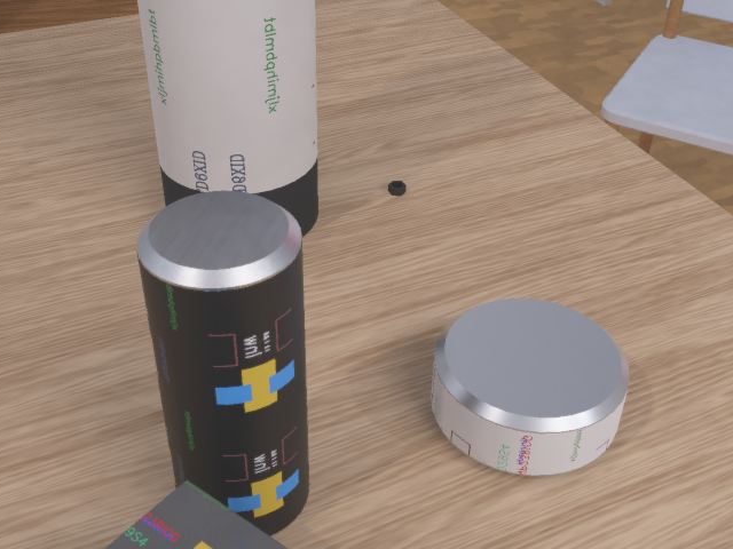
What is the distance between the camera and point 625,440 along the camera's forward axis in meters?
0.412

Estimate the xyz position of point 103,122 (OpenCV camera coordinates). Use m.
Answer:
(-0.177, -0.102, 0.633)

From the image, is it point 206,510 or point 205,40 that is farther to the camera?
point 205,40

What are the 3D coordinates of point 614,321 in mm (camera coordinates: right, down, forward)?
(128, 24, 477)

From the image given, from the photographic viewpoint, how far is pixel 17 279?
0.496 m

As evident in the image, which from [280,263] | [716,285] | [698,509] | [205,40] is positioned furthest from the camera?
[716,285]

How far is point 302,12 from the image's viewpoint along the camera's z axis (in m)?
0.456

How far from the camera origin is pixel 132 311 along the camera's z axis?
0.477 m

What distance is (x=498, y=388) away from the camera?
387 mm

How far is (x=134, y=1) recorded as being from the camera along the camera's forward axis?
5.226 ft

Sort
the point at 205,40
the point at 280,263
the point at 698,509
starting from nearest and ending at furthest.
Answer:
1. the point at 280,263
2. the point at 698,509
3. the point at 205,40

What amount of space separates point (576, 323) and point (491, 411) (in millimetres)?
70

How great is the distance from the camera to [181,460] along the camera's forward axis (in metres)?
0.343

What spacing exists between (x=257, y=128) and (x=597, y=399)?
0.215 m

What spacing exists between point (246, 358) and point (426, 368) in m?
0.159

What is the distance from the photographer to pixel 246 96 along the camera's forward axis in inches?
18.08

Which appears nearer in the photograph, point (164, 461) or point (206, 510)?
point (206, 510)

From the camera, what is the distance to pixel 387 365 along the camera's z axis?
17.65 inches

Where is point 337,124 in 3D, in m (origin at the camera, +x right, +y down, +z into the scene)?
(-0.020, -0.103, 0.639)

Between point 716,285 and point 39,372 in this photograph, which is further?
point 716,285

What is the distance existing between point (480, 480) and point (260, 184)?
19.7 centimetres

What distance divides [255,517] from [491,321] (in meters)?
0.139

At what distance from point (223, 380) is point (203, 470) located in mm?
48
